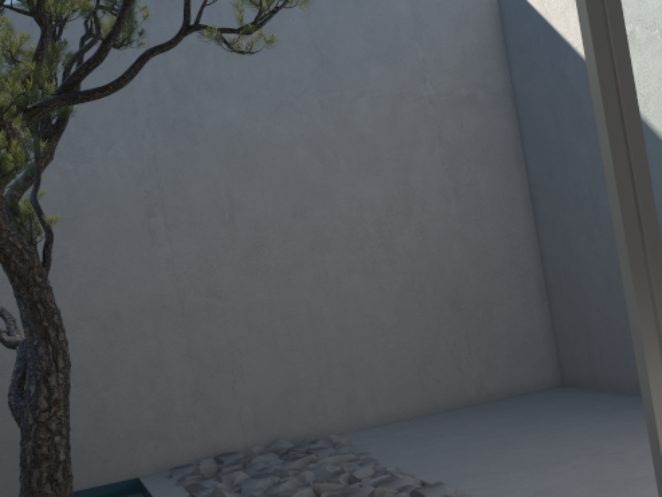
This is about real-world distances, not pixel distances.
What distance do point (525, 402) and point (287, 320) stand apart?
1514 millimetres

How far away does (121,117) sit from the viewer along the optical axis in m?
6.96

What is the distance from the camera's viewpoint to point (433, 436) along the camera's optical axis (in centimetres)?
640

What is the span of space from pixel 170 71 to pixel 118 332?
155 centimetres

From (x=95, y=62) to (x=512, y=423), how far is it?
3.67m

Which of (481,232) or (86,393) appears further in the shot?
(481,232)

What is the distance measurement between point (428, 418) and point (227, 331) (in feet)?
4.30

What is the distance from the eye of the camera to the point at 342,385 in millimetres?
7182

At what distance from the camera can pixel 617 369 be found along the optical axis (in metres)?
6.77

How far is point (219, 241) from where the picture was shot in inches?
278

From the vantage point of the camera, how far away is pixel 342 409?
7.17 m

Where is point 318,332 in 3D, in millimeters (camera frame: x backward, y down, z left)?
(-7166, 509, 74)

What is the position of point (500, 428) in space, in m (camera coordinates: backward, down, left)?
(-6.25, 0.96, -0.90)

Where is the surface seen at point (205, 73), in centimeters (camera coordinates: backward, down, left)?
(-709, -103, 73)

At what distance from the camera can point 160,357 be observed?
6.93 m

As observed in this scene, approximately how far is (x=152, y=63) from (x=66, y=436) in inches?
140

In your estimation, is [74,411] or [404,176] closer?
[74,411]

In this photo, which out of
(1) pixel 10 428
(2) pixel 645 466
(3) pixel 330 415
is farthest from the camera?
(3) pixel 330 415

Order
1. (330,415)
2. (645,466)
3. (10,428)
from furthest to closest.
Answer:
(330,415) → (10,428) → (645,466)

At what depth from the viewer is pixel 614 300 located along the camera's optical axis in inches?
263

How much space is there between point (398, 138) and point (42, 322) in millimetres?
3780

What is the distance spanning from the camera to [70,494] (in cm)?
387

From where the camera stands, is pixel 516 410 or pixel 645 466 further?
pixel 516 410
